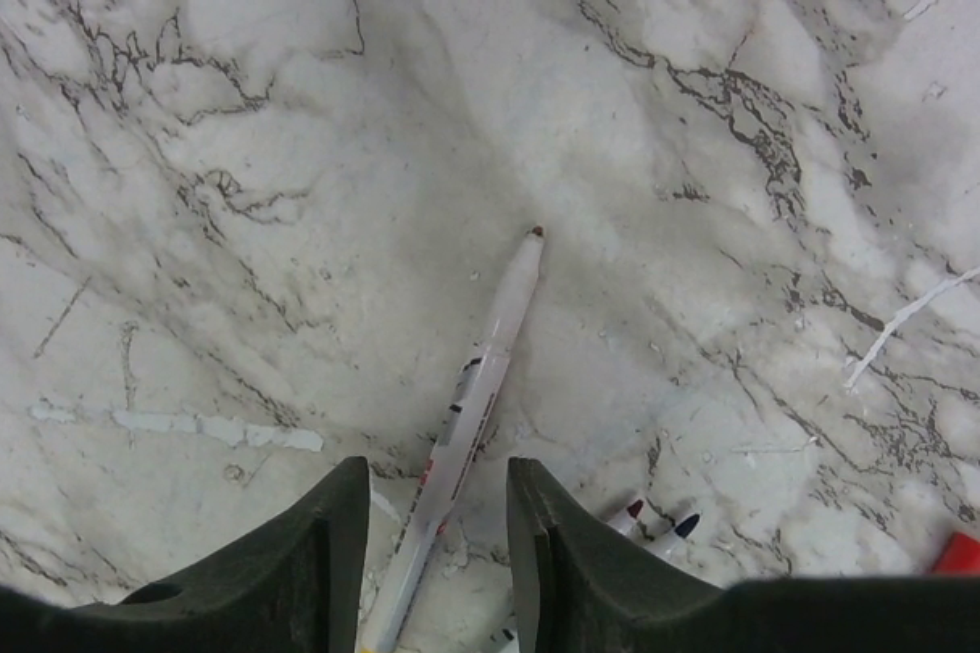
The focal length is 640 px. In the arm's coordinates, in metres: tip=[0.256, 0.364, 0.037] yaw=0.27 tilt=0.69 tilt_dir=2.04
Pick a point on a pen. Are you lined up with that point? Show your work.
Pen: pixel (481, 379)
Going straight down, the gripper lands at: (446, 454)
Gap right in the image ≈ 0.008 m
Gap up in the image ≈ 0.018 m
Image right, in the arm's axes = (cos(yaw), sin(yaw)) = (cos(0.27), sin(0.27)) = (0.964, 0.267)
Image up, in the arm's axes = (-sin(yaw), cos(yaw)) = (-0.267, 0.964)
Move = gap right × image right + gap up × image up = 0.008 × (0.964, 0.267) + 0.018 × (-0.267, 0.964) = (0.003, 0.019) m
Goal = tip + move = (0.256, 0.364) + (0.003, 0.019) = (0.259, 0.383) m
Distance to move = √(0.003² + 0.019²) = 0.019 m
Lined up (within 0.02 m)? 0.019 < 0.02, so yes
